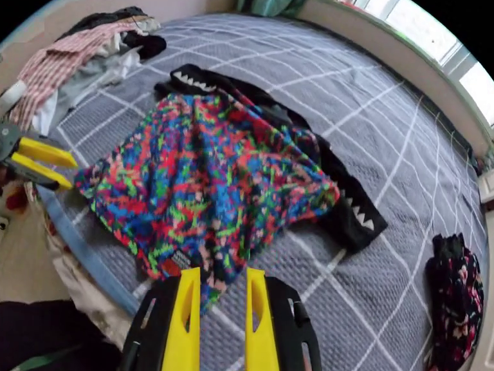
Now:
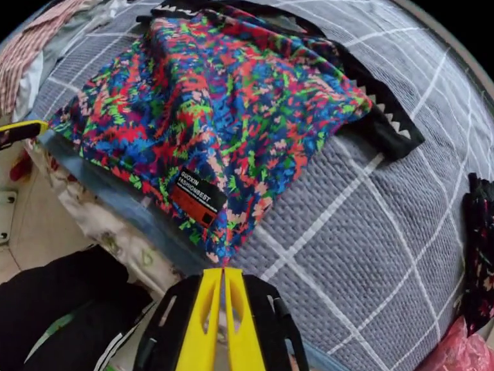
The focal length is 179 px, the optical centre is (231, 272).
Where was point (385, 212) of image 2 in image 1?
[346, 301]
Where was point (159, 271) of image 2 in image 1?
hidden
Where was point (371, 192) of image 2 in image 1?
[333, 286]
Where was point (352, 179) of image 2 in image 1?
[316, 277]
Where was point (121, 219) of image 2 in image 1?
[113, 303]
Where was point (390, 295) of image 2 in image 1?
[354, 369]
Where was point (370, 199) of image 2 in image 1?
[332, 292]
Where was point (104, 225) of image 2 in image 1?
[96, 303]
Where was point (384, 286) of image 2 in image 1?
[347, 363]
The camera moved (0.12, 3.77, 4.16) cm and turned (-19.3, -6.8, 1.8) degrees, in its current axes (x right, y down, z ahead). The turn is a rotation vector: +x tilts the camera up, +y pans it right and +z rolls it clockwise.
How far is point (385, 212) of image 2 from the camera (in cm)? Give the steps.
Match in image 1: (346, 301)
Lens distortion: too large to triangulate
Depth by eye ≈ 17.5 cm
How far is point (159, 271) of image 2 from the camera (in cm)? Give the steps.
Match in image 1: hidden, so can't triangulate
Depth by eye ≈ 22.2 cm
